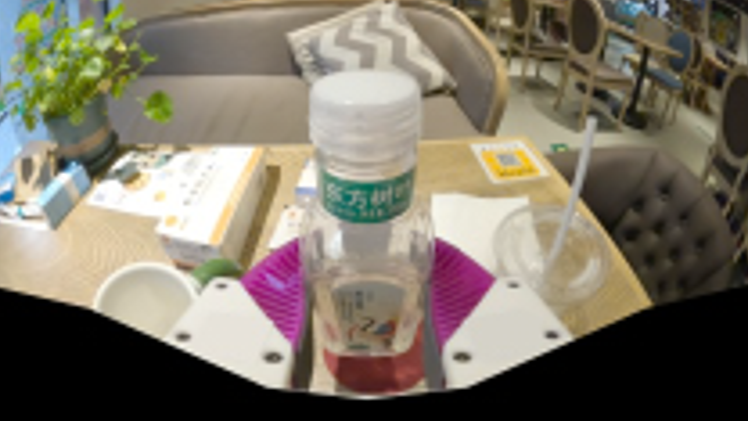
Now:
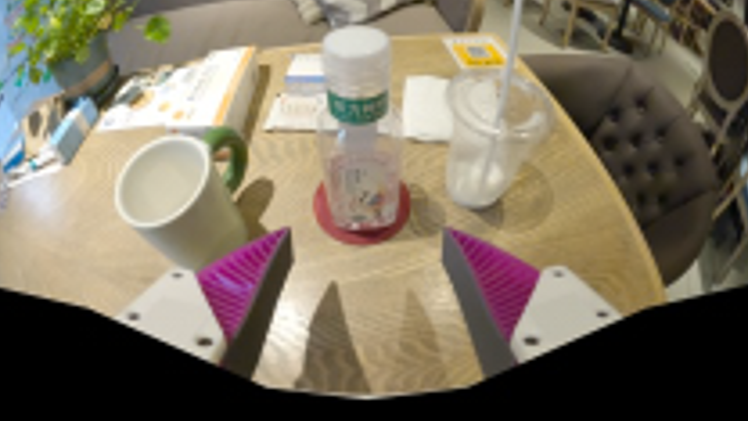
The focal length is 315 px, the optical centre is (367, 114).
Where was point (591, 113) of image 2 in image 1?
[614, 207]
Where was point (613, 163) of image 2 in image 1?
[634, 255]
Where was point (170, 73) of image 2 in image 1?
[170, 156]
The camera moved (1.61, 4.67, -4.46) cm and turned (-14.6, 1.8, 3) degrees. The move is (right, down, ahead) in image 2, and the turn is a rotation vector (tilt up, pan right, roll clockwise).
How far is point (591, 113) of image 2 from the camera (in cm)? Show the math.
Match in image 1: (614, 207)
Lens distortion: too large to triangulate
Estimated depth ≈ 62.8 cm
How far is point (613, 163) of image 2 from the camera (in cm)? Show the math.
Match in image 1: (634, 255)
Lens distortion: too large to triangulate
Estimated depth ≈ 57.1 cm
